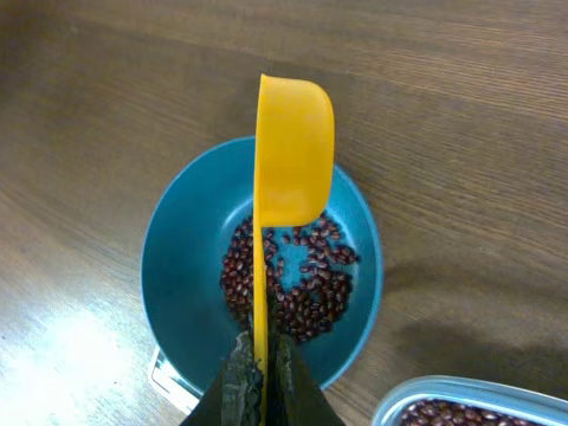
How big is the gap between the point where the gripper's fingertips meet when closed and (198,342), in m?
0.199

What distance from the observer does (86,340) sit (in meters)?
0.421

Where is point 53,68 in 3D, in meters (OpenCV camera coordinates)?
(-0.326, -0.206, 0.529)

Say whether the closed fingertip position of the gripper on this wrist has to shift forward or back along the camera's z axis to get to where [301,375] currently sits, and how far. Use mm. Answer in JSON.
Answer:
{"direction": "back", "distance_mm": 24}

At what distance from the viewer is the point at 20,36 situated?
578mm

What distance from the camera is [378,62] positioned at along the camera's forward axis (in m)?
0.336

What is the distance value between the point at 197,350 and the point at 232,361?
0.210 metres

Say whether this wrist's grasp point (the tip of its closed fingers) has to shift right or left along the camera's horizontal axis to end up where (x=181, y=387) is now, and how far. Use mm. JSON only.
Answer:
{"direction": "left", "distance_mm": 89}

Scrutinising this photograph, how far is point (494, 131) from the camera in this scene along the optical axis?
0.953ft

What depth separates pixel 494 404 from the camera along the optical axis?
8.03 inches

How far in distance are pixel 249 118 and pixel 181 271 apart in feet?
0.554

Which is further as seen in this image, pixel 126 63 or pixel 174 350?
pixel 126 63

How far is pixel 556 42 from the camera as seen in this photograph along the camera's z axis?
28.4 centimetres

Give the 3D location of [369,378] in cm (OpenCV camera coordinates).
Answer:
(6.6, 12.7, 29.7)

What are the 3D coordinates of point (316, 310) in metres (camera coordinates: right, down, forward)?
(0.023, 0.071, 0.279)

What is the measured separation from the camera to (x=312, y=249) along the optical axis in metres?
0.289

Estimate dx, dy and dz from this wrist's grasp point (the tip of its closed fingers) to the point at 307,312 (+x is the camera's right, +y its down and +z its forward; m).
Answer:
(0.020, 0.038, 0.186)

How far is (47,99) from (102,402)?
40.5 cm

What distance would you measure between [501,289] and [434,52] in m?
0.193

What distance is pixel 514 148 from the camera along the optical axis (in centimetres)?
28.4

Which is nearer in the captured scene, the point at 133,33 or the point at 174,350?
the point at 174,350

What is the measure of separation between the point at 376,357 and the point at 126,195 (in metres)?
0.314

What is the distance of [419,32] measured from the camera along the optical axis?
12.82 inches

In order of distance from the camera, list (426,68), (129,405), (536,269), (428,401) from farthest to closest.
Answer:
(129,405)
(426,68)
(536,269)
(428,401)

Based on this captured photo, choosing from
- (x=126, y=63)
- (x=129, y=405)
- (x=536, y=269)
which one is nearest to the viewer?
(x=536, y=269)

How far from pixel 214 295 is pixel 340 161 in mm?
155

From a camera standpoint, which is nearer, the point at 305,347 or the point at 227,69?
the point at 305,347
